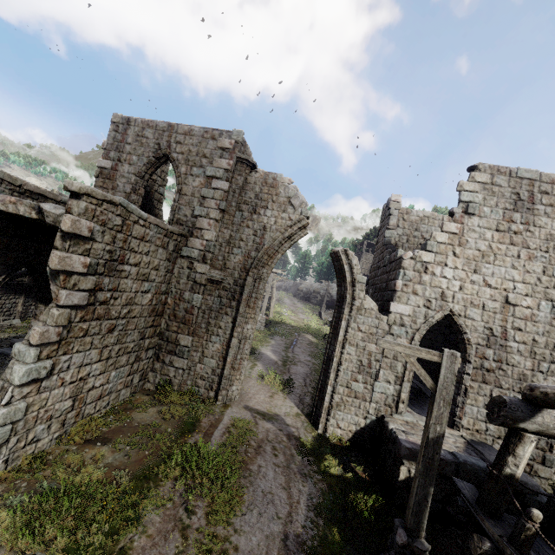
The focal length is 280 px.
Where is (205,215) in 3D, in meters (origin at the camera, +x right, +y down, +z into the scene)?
(-2.87, -2.46, 11.01)

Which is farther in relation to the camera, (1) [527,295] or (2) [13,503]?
(1) [527,295]

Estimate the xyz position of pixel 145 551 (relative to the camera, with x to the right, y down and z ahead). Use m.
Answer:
(-2.40, 4.99, 5.04)

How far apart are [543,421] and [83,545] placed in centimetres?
857

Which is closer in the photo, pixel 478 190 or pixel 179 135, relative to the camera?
pixel 478 190

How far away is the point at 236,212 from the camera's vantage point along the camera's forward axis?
11.3m

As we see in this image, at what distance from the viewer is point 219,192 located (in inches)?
432

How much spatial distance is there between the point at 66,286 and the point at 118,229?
6.57ft

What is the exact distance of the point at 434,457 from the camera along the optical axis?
209 inches

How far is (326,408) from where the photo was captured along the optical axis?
33.2 ft

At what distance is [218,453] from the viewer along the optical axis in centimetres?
776

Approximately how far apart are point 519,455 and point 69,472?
9.30 m

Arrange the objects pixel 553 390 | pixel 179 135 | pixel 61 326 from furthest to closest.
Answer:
pixel 179 135, pixel 61 326, pixel 553 390

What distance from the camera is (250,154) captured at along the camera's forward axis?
12.6 metres

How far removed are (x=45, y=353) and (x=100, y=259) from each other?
247 cm

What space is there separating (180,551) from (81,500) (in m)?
2.26

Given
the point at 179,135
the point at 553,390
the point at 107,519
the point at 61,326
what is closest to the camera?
the point at 553,390

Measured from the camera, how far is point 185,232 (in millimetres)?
11047

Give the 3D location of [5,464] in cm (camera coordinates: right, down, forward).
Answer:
(-587, 404, 599)

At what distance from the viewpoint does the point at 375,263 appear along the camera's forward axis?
1530 centimetres

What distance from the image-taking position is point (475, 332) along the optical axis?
9.83 metres

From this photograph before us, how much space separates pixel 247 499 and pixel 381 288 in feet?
30.4

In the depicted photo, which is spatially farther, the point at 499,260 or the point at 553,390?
the point at 499,260
